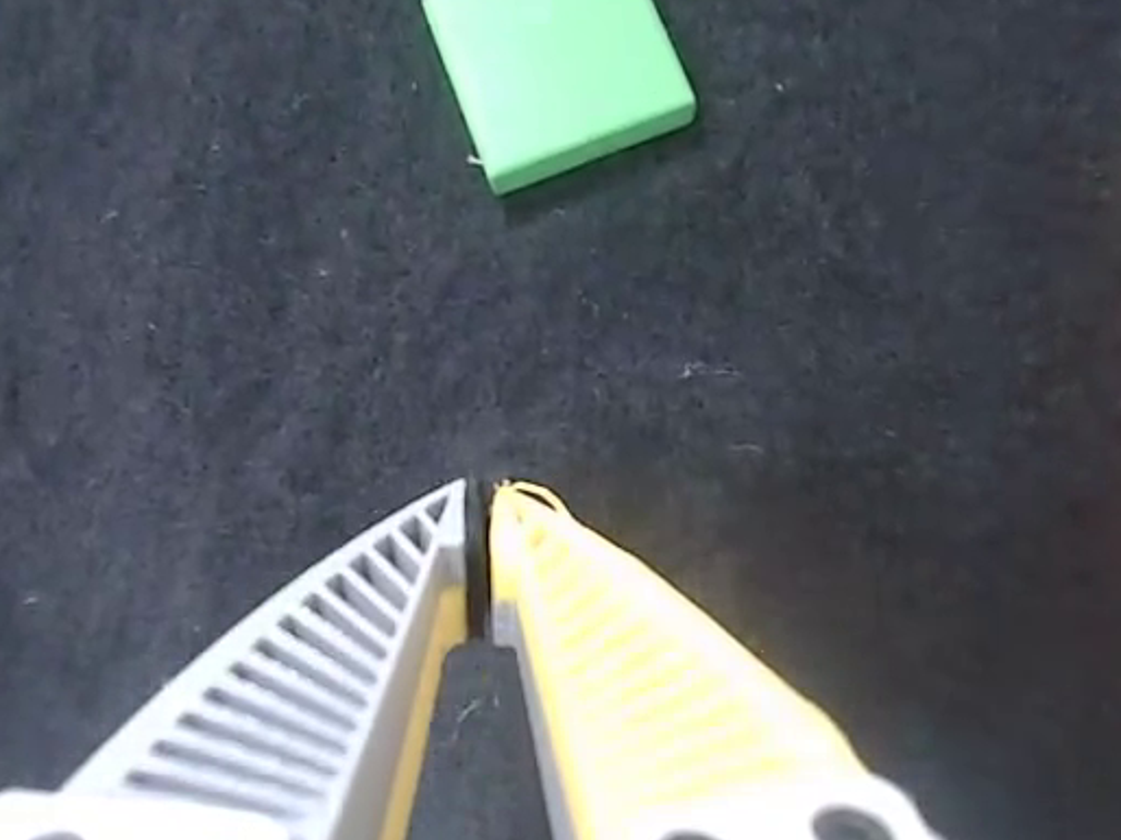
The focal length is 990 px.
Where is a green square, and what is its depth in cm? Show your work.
Position in the image: (557, 57)
Edges: (456, 97), (662, 19)
Size in pixels = √((662 - 456)² + (97 - 19)²) = 220 px
Physical size ≈ 3.5 cm
Distance from the camera = focal length × physical size / size in pixels = 990 × 3.5 / 220 = 15.8 cm
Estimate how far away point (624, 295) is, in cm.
15.6
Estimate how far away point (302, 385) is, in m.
0.16
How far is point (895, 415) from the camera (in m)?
0.15
